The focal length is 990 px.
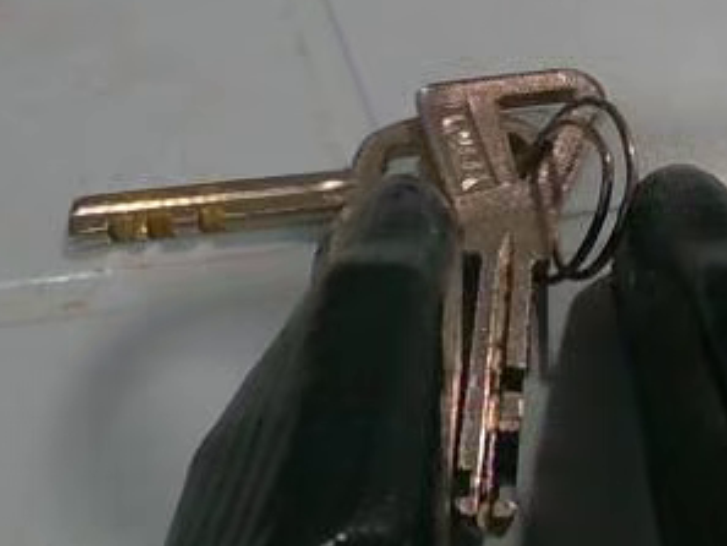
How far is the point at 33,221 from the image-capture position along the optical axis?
11.8cm

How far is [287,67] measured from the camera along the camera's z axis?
12.9 centimetres

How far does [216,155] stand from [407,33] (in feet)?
0.10

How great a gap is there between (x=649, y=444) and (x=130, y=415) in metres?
0.05

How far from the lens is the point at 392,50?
0.13 m

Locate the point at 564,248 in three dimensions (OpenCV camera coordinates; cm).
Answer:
(2.4, -0.3, 12.1)

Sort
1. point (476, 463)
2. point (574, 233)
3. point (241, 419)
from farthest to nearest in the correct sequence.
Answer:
point (574, 233) > point (476, 463) > point (241, 419)

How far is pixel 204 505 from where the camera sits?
7.2 centimetres

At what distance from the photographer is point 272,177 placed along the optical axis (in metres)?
0.12

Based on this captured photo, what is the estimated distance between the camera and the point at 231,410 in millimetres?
82

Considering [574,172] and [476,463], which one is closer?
[476,463]

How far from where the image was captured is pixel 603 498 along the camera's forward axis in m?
0.09

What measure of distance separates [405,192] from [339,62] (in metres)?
0.03

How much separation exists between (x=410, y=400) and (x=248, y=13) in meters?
0.08

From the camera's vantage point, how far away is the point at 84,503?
0.10 m

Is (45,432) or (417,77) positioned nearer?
(45,432)

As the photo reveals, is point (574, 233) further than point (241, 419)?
Yes

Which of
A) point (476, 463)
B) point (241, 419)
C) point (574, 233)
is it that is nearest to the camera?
point (241, 419)

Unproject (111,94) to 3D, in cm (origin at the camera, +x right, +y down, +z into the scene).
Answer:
(-3.2, -2.3, 12.8)

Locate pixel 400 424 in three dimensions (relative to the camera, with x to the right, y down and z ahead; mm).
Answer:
(3, 10, 68)

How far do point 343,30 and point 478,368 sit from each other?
0.177 feet

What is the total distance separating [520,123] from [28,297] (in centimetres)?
6.1

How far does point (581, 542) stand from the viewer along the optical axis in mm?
92
